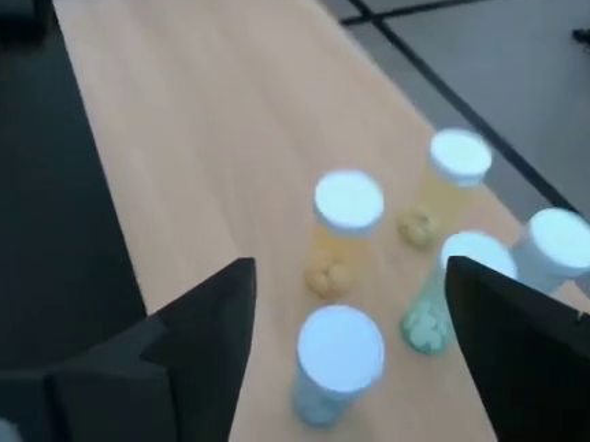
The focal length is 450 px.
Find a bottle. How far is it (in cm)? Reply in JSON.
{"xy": [459, 163], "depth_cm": 18.6}
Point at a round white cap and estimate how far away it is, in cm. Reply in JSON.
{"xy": [340, 346], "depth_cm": 13.2}
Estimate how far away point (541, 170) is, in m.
1.715
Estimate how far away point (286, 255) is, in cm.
21.9
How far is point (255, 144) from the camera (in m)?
0.263
